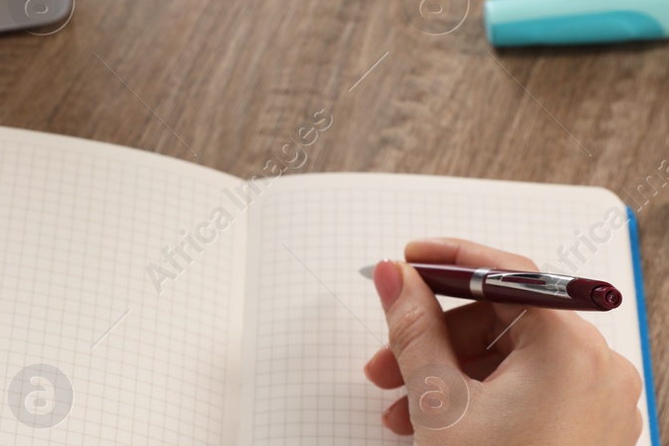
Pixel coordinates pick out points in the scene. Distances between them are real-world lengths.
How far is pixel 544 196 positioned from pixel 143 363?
12.0 inches

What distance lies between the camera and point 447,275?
2.42 feet

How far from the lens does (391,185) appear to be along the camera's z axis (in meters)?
0.83

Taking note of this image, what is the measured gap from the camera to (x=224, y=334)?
776 millimetres

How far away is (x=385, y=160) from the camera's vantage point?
0.88 metres

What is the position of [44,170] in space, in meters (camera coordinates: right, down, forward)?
(-0.20, -0.04, 0.80)

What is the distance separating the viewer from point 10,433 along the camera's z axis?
2.25 ft

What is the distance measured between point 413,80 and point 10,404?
15.7 inches

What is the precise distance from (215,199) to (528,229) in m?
0.22

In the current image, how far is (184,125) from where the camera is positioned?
0.88 metres

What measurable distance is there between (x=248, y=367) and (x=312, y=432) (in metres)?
0.06

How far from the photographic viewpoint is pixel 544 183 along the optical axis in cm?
88

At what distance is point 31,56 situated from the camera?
893 millimetres

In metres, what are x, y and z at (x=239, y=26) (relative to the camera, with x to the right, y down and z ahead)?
(-0.08, -0.16, 0.93)

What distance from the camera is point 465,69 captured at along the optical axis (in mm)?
926

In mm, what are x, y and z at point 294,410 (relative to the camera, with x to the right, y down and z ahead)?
(-26, 118, 749)

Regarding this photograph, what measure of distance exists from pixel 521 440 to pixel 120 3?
0.47 meters

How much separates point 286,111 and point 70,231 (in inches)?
7.9
